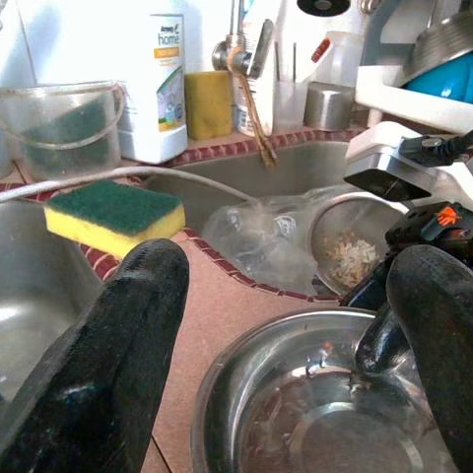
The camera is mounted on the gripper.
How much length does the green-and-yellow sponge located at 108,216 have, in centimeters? 10.6 cm
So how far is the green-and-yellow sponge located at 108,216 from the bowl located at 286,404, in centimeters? 20.2 cm
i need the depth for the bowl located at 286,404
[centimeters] 19.5 cm
